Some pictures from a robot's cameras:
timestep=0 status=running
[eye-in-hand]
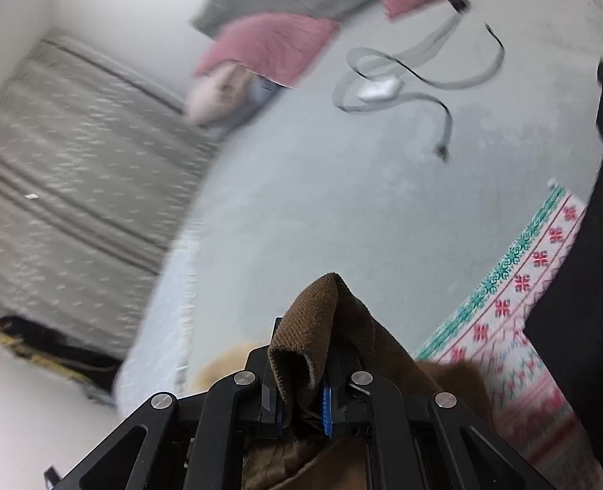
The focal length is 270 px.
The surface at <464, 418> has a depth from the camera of 5.3 cm.
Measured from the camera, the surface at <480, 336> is 19.6 cm away.
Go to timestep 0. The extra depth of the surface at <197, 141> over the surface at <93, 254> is 50.8 cm.
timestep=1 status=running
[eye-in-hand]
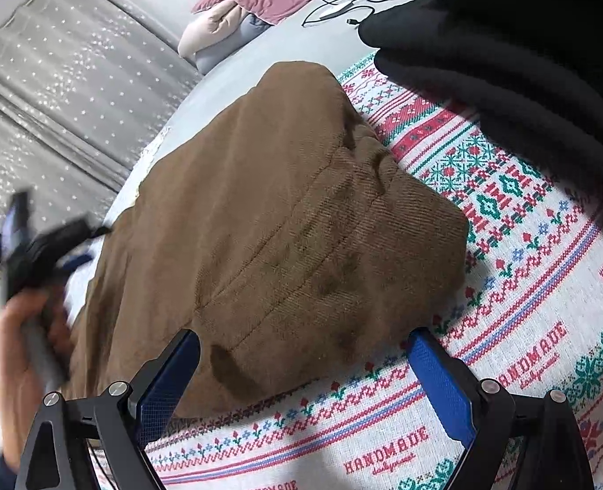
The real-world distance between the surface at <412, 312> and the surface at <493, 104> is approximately 11.7 cm.
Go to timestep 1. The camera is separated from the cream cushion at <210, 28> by 87.5 cm.
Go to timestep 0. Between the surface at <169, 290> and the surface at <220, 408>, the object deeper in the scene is the surface at <169, 290>.
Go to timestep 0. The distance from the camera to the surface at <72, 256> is 149.7 cm.
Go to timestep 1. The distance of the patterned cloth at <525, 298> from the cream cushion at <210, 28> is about 135.0 cm.
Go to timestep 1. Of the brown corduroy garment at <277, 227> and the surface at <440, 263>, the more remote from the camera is the brown corduroy garment at <277, 227>.
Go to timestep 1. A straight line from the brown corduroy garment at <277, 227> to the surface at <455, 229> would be 7.0 cm long.
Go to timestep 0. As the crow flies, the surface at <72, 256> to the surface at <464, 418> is 226.9 cm.
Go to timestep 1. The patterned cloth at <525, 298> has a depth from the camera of 8.5 cm.
